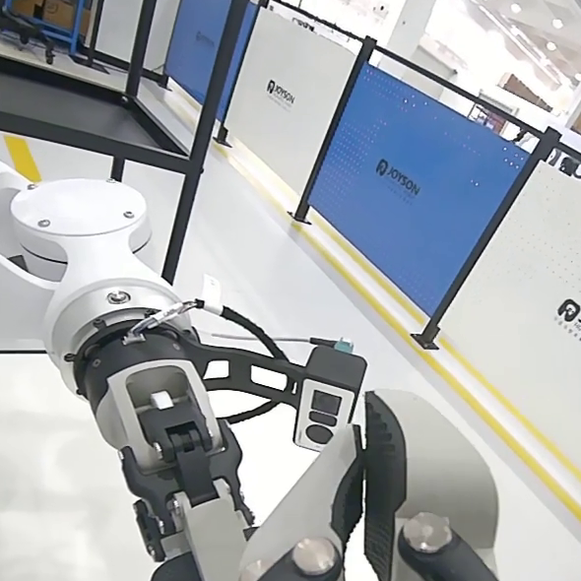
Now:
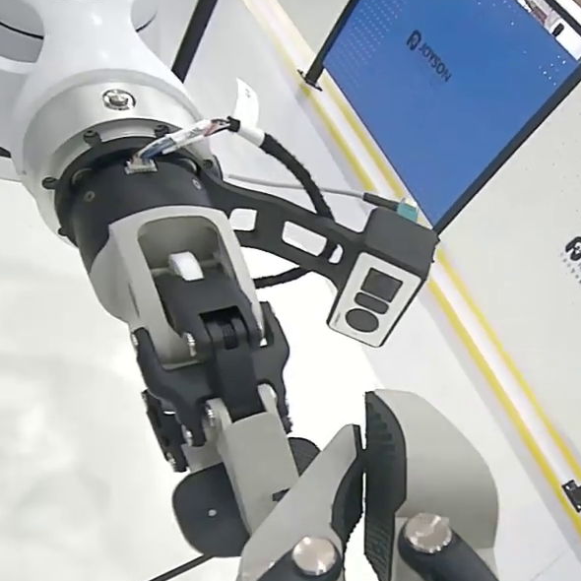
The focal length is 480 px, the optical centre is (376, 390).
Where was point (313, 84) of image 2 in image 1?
[302, 220]
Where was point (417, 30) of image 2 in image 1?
[383, 158]
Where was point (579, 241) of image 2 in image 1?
[569, 303]
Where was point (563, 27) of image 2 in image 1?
[511, 127]
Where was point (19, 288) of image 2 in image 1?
[62, 440]
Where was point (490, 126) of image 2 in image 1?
[464, 221]
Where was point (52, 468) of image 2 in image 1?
out of view
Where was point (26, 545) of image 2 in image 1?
out of view
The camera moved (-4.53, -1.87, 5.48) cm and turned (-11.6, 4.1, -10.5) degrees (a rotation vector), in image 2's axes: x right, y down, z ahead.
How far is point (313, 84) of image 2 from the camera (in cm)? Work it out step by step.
Match in image 1: (302, 220)
Lens distortion: too large to triangulate
Depth by eye: about 210.2 cm
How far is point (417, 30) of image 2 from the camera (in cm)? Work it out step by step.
Match in image 1: (383, 158)
Lens distortion: too large to triangulate
Depth by eye: about 180.7 cm
